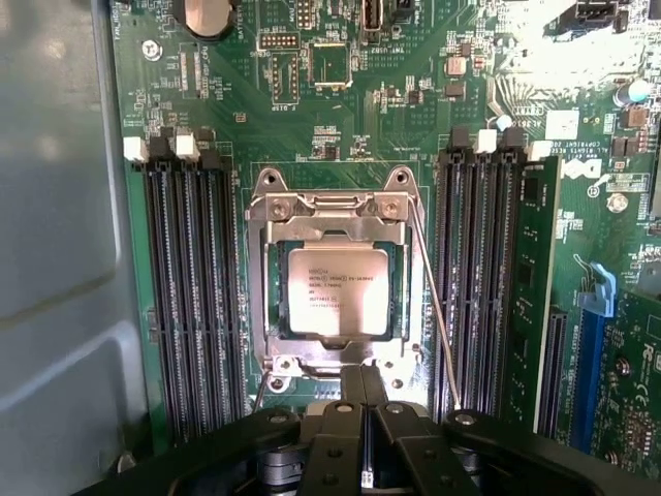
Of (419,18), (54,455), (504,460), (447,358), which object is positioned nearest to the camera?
(504,460)

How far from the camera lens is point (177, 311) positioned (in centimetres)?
18.5

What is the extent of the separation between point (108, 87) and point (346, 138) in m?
0.100

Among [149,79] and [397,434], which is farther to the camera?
[149,79]

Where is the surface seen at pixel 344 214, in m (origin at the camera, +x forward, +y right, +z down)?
(0.169, 0.006, -0.016)

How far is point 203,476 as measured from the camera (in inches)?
3.15

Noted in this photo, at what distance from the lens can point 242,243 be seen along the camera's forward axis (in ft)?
0.587

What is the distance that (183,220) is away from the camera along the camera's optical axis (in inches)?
6.89

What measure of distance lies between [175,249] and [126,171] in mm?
39

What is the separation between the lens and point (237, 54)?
6.51 inches

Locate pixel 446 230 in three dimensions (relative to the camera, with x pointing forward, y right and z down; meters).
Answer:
(0.175, 0.050, -0.009)

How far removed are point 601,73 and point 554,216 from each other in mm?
71

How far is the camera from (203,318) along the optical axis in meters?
0.184

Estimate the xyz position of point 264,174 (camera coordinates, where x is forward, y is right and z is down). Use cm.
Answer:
(17.3, -2.8, -3.3)

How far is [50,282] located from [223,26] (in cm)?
11.4

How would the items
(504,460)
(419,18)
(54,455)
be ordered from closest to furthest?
(504,460), (54,455), (419,18)

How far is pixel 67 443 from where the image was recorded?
142 millimetres

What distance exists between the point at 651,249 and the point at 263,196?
171 mm

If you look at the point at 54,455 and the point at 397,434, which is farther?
the point at 54,455

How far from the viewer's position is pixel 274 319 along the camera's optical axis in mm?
185

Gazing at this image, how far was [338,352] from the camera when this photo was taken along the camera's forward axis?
0.600ft
